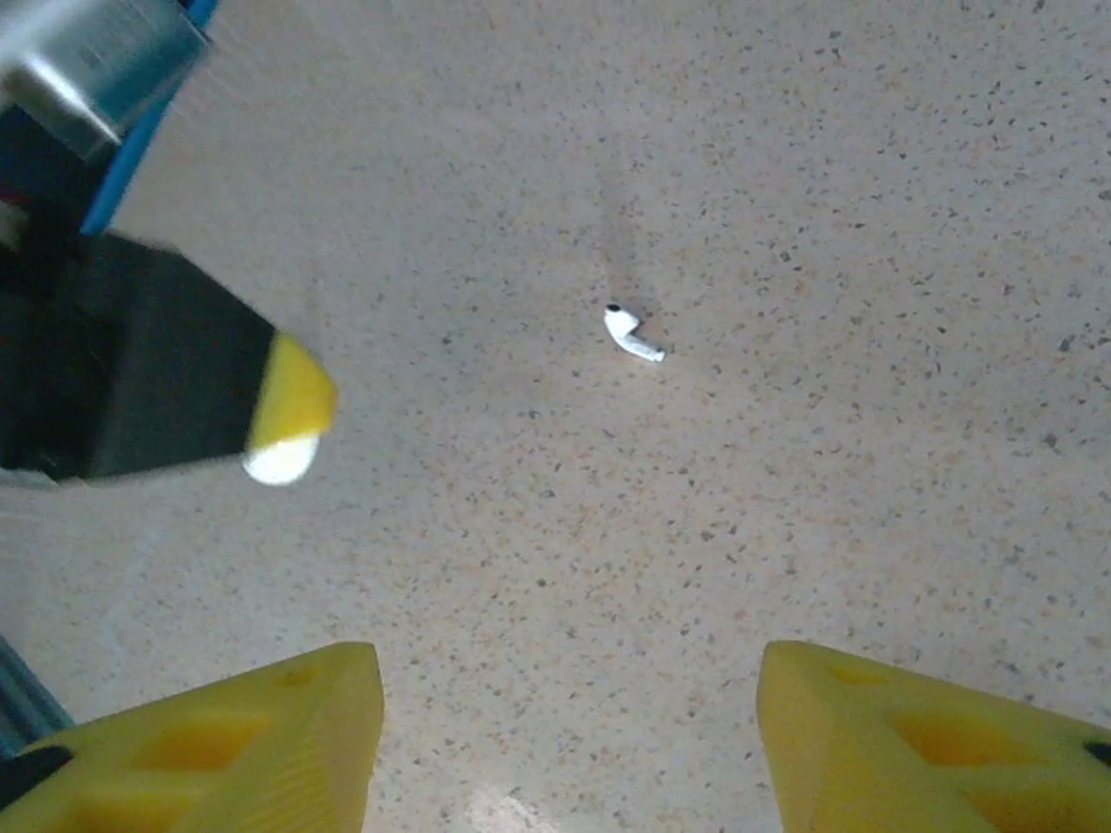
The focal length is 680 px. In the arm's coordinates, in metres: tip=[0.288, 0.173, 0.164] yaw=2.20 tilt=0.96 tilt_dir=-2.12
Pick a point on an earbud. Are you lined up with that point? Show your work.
Earbud: pixel (625, 327)
Going straight down, the gripper lands at: (799, 693)
Error right in the picture: about -0.049 m
Error up in the picture: about 0.143 m
Picture right, in the arm's axes = (cos(yaw), sin(yaw)) = (cos(2.20), sin(2.20)) = (-0.589, 0.808)
Picture up, in the arm's axes = (-sin(yaw), cos(yaw)) = (-0.808, -0.589)
Move = error right * picture right + error up * picture up = -0.049 * (-0.589, 0.808) + 0.143 * (-0.808, -0.589) = (-0.087, -0.124) m
Goal = tip + move = (0.288, 0.173) + (-0.087, -0.124) = (0.201, 0.049) m
Length of the move = sqrt((-0.087)^2 + (-0.124)^2) = 0.151 m
Lined up (within 0.02 m)? 0.151 >= 0.02, so no
